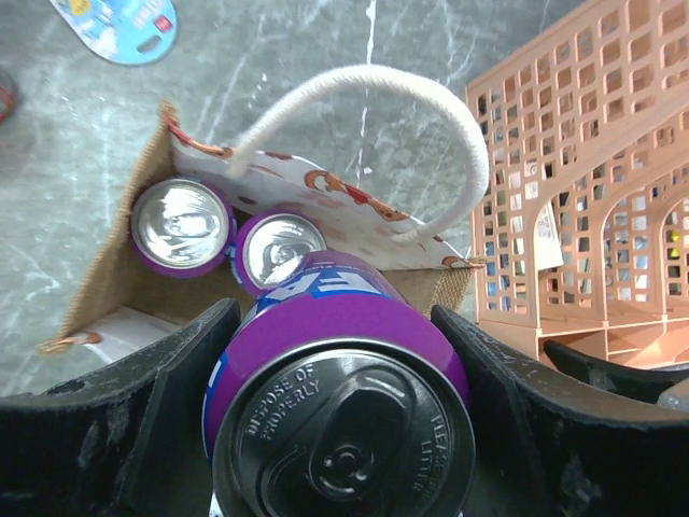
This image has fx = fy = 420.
Looking through the camera, the surface at [340, 241] is about 0.361 m away.
Looking through the camera, the surface at [408, 221] is about 0.261 m away.
The range offset of the surface at [354, 147] beyond the surface at [84, 493] is 0.350 m.
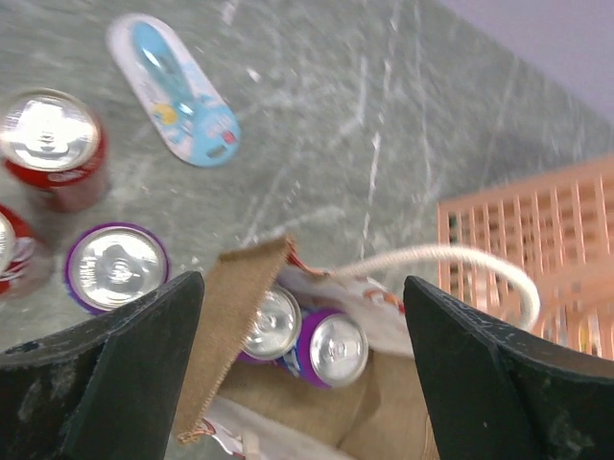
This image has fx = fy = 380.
Looking through the camera, the surface at [103, 304] is about 0.237 m away.
Looking through the camera, the surface at [221, 142] is about 0.398 m away.
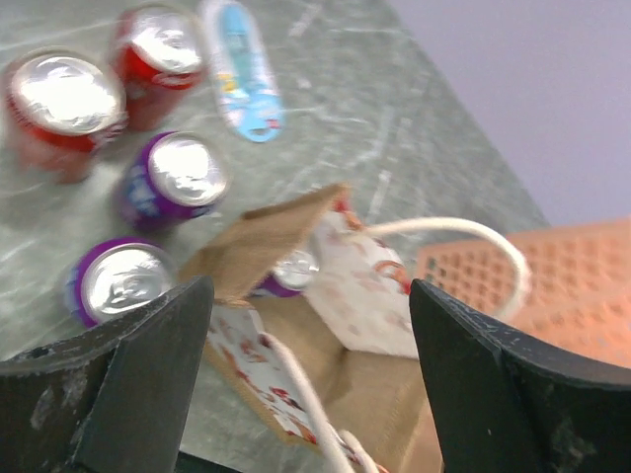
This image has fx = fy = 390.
Looking through the camera, the surface at [233, 418] is about 0.381 m away.
Looking through the camera, the surface at [91, 449] is about 0.070 m away.
